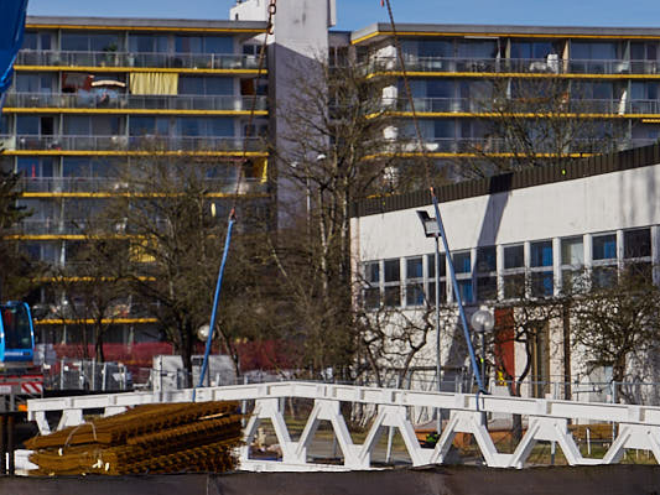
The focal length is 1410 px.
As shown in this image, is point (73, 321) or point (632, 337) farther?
point (73, 321)

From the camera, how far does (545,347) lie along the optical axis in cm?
3062

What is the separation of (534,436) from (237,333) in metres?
32.9

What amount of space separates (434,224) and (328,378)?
4252 millimetres

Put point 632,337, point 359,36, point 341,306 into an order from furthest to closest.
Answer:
point 359,36 → point 341,306 → point 632,337

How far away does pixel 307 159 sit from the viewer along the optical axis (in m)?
43.8

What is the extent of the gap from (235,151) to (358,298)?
30.8 meters

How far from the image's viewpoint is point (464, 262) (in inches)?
1340

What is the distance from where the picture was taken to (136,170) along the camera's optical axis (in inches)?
2083

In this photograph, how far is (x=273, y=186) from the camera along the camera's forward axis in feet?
188

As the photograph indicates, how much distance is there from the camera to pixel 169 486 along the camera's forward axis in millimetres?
2991

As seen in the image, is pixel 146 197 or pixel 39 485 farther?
pixel 146 197

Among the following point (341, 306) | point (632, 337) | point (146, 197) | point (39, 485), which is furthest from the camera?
point (146, 197)

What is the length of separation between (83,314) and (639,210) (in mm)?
40437

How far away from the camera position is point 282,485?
302 centimetres

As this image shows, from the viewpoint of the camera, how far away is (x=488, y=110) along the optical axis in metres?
57.2

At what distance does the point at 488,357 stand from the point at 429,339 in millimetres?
5233

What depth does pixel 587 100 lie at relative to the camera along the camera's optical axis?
73.6 meters

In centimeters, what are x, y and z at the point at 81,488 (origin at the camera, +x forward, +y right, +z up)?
(297, -53, -51)

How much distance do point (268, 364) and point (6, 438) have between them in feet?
118

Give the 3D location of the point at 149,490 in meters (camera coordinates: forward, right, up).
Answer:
(2.98, -0.39, -0.52)

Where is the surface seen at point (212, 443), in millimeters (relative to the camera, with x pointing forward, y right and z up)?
(13798, -1160, -1935)

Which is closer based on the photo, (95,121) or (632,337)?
(632,337)
